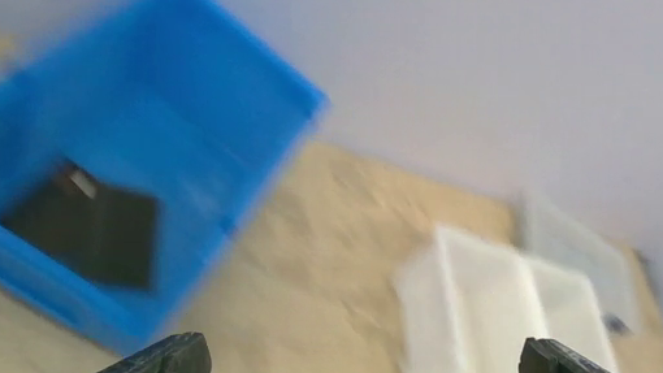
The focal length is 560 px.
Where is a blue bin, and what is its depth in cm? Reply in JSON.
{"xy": [181, 109], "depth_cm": 49.4}
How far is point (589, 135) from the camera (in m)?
0.68
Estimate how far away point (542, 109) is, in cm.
62.3
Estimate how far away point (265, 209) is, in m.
0.51
